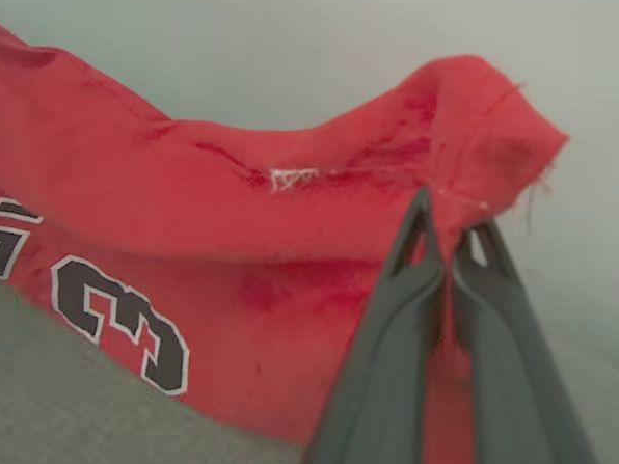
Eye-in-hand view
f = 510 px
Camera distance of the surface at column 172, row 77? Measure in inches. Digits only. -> 20.0
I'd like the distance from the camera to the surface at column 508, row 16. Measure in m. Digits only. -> 0.292
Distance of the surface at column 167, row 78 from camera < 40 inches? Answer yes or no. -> yes
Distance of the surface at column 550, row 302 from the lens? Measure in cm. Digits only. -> 41.5
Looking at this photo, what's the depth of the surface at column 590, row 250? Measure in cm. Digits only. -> 36.0
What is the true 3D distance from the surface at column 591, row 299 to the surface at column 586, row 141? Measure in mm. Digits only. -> 148
